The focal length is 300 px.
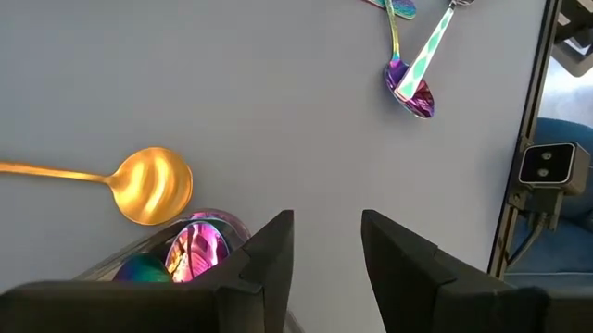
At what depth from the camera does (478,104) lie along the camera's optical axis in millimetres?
318

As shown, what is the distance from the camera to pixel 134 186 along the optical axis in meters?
0.185

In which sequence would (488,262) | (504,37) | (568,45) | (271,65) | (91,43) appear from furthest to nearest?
(568,45) → (504,37) → (488,262) → (271,65) → (91,43)

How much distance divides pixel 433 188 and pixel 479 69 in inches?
5.88

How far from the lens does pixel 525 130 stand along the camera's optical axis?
338 millimetres

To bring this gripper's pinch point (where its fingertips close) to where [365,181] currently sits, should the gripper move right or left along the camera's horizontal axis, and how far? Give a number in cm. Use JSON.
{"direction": "right", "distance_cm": 4.7}

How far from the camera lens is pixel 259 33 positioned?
0.238m

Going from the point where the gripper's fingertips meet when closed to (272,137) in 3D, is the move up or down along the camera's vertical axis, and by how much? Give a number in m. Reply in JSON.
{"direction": "up", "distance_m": 0.044}

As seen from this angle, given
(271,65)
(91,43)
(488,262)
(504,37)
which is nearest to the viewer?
(91,43)

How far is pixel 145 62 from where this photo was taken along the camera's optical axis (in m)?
0.206

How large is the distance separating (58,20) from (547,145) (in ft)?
1.401

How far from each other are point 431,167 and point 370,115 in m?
0.081

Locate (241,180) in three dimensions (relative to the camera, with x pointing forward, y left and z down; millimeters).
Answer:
(222, 43, 8)

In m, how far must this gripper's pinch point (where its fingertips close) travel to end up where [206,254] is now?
0.102

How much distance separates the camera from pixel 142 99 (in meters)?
0.203

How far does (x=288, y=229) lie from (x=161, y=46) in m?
0.187

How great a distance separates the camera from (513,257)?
1.019ft

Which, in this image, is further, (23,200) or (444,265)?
(23,200)

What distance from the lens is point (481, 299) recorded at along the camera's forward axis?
4.7 cm

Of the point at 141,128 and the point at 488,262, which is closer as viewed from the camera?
the point at 141,128

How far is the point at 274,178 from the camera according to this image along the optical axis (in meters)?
0.231

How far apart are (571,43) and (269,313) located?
4.198 ft

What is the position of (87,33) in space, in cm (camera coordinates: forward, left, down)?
(19.5, 13.9, -9.0)

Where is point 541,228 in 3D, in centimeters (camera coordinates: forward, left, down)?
(29.6, -24.2, 5.8)

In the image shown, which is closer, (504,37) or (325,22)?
(325,22)

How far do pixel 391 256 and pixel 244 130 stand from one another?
0.554ft

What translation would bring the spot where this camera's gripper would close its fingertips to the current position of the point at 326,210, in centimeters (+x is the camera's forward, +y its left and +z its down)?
(13.4, -1.2, 1.4)
